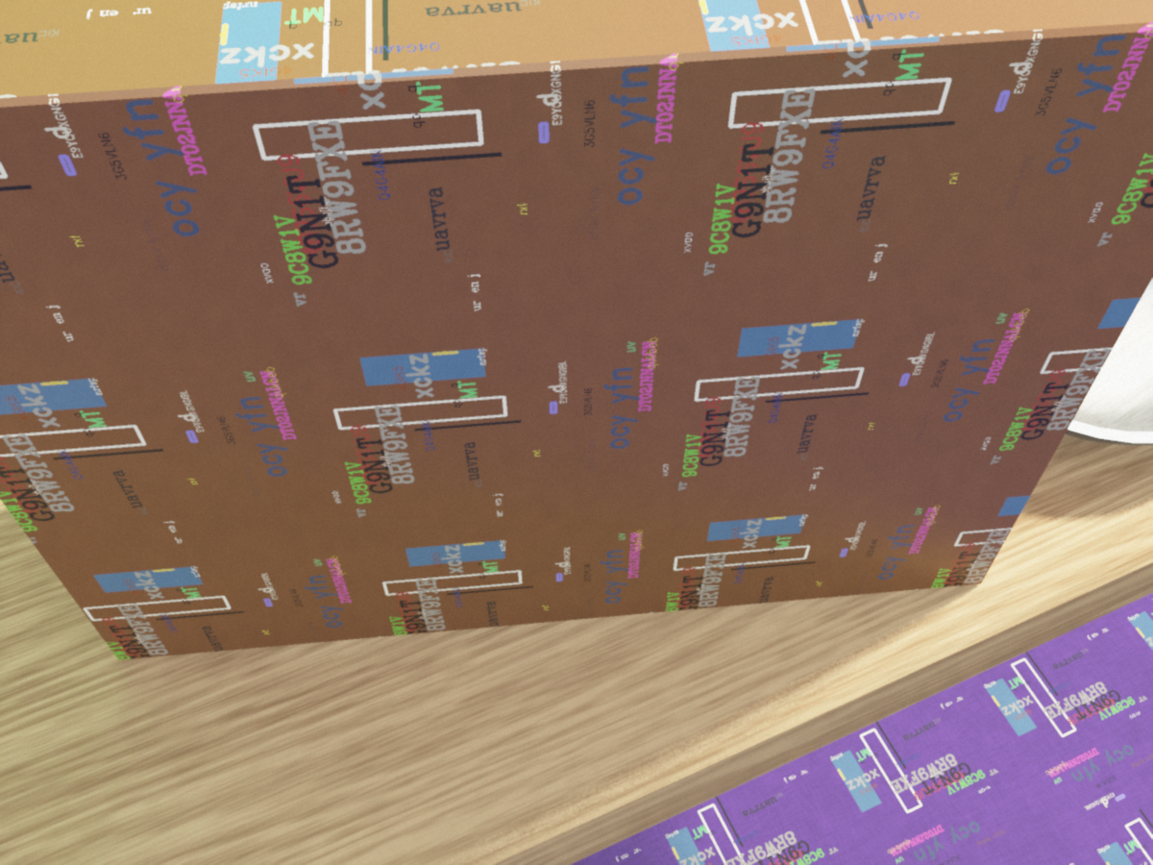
**depth from camera for the spot at [601, 703]
[centimetres]**
27.8 cm.

**please estimate depth for the spot at [448, 855]
[centimetres]**
25.9 cm.

**Estimate the camera's range to the spot at [997, 125]. [centimetres]**
17.4 cm.

